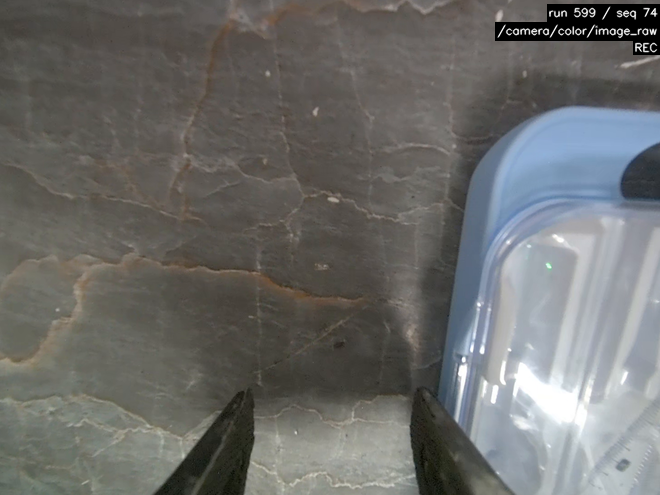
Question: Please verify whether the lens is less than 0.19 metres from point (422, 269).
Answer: yes

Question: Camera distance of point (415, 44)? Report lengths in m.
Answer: 0.078

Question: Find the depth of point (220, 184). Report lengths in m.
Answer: 0.084

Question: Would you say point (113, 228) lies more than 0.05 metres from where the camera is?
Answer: yes

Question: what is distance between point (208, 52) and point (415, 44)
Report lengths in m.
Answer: 0.053

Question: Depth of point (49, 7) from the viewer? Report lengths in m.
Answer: 0.072

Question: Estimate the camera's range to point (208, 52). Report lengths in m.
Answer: 0.076

